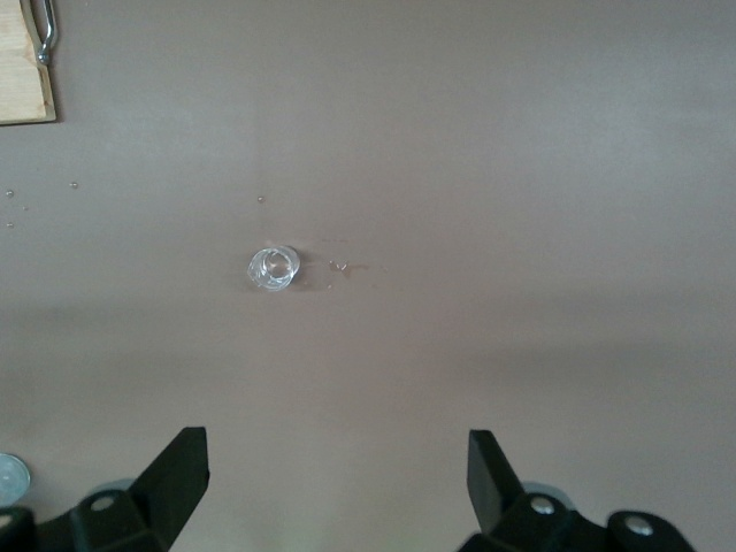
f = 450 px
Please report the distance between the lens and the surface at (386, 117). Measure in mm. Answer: 519 mm
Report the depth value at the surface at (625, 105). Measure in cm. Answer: 51.2 cm
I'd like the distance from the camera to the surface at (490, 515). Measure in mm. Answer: 123 mm
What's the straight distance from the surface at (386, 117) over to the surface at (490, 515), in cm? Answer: 47.0 cm
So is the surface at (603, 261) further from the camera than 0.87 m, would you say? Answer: No
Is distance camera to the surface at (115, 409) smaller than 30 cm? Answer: No
